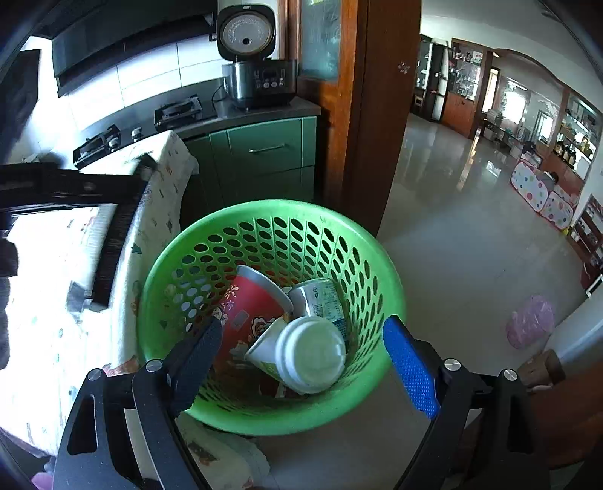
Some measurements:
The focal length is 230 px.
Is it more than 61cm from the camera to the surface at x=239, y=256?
no
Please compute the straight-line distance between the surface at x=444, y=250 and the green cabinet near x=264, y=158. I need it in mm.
My estimate is 1203mm.
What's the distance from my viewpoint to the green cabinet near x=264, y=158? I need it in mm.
It's 772mm away.
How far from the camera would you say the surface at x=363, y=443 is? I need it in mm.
It's about 635mm away.
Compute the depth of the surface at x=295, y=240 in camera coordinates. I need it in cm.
It's roughly 32.5cm from the lens.
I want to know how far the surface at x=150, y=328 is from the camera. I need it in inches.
That's 7.1in.
